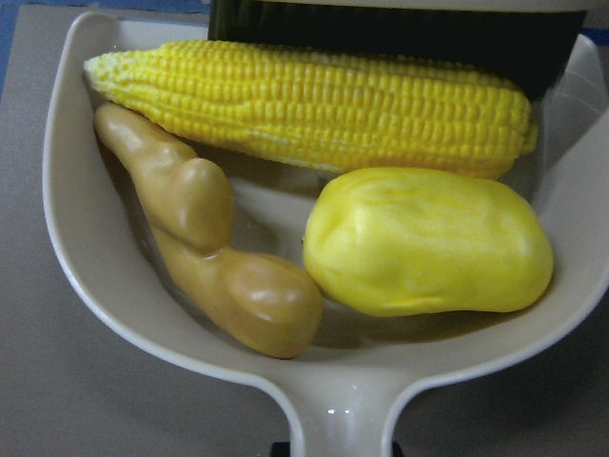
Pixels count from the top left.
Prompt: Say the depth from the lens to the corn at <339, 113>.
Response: Its depth is about 17.1 cm.

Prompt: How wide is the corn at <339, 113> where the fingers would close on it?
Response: 4.5 cm or so.

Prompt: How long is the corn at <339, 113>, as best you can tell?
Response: Best guess, 18.5 cm.

